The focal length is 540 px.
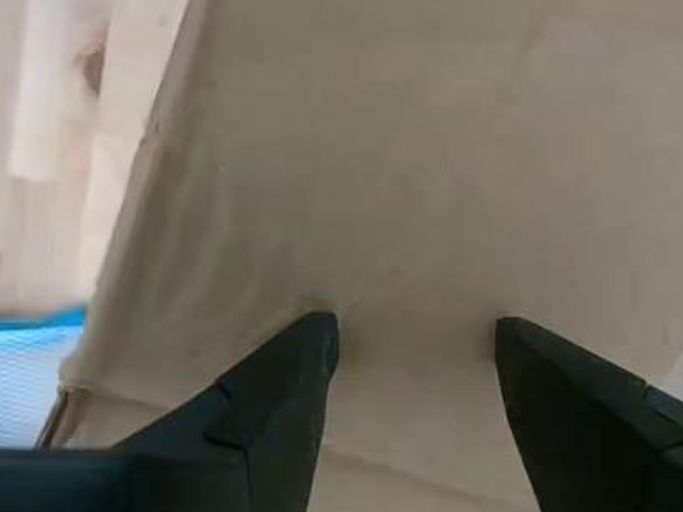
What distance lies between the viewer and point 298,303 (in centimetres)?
12.0

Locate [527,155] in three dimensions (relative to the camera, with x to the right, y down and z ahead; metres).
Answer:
(0.042, -0.022, 0.118)

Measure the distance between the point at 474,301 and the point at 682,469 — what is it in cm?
6.9

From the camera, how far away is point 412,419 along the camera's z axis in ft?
0.397

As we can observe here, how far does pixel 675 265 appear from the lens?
4.72 inches

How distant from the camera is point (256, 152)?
0.383ft

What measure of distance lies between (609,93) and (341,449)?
9.9 cm

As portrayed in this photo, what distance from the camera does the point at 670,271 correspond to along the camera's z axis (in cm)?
12.0

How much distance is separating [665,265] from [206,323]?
10.5cm

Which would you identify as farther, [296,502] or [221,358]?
[221,358]

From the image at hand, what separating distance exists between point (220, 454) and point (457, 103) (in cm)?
8.9

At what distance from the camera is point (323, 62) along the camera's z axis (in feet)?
0.378

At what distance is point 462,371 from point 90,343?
0.082 m

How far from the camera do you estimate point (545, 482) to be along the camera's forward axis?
0.274 ft

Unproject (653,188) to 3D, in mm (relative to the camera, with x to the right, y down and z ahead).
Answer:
(71, -15, 118)

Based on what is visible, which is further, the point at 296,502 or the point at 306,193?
the point at 306,193

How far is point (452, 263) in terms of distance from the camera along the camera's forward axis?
12.0 cm

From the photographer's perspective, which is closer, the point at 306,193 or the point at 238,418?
the point at 238,418

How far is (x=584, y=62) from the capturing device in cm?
11.5

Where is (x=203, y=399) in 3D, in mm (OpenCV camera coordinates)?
(-18, 18, 70)

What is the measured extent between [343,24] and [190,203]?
0.050 m
